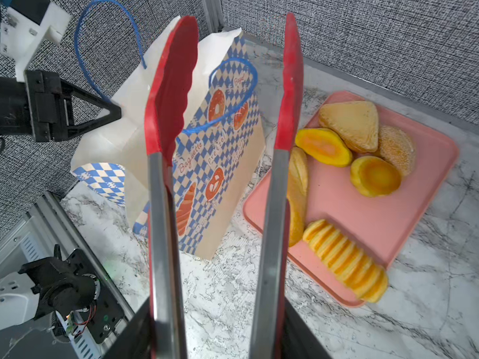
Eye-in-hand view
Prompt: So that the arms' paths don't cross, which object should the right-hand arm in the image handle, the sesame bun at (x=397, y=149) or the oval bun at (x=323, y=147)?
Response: the sesame bun

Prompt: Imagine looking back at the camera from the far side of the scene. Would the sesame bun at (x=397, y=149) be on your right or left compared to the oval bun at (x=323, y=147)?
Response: left

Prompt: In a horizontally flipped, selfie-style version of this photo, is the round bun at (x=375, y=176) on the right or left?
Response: left

